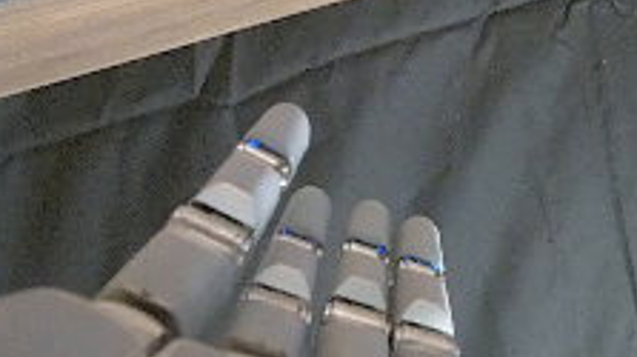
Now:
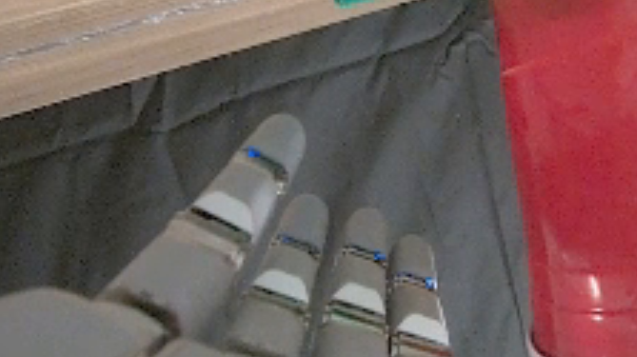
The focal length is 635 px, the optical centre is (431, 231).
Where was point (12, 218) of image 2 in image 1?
[55, 206]
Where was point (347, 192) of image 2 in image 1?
[441, 179]
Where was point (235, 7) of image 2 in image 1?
out of view
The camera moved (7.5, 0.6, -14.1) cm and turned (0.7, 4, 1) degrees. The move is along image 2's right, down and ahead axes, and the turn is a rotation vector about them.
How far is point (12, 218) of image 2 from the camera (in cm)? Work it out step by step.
Same point in image 1: (55, 206)
Lens distortion: small
Corrected for the turn = (55, 206) rotated by (-0.7, -4, -1) degrees = (-8, 220)
Shift in x = -8 - 12 = -20 px
Pixels from centre = -8 - 431 = -439 px
Depth = (focal length * move right - pixels from centre * move ahead) / shift = (635 * 7.5 - (-439) * (-14.1)) / (-20) = (4762.5 - 6189.9) / (-20) = -1427.4 / (-20) = 71.4 cm
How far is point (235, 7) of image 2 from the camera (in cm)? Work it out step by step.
Same point in image 1: out of view, so can't triangulate
Depth by eye ~ 54.3 cm
